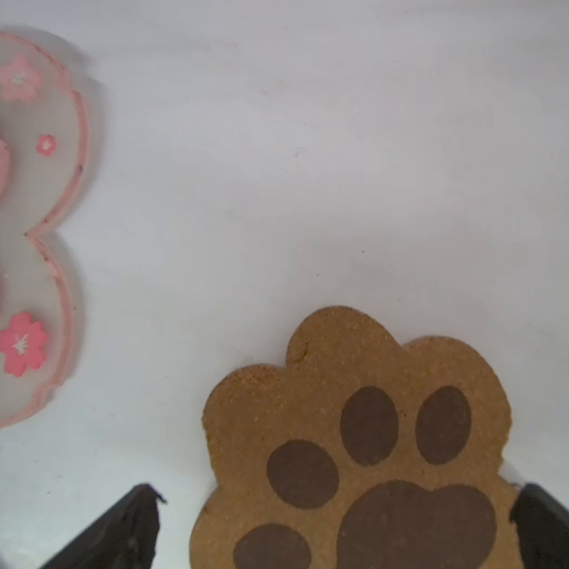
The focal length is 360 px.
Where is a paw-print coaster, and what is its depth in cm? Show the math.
Location: (355, 540)
Edge pixels: (215, 474), (498, 474)
Apparent size = 498 - 215 = 283 px
Physical size ≈ 9.7 cm
Distance from the camera = focal length · physical size / apparent size = 360 · 9.7 / 283 = 12.3 cm
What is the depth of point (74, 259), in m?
0.121
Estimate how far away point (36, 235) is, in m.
0.119
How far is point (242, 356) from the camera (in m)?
0.125
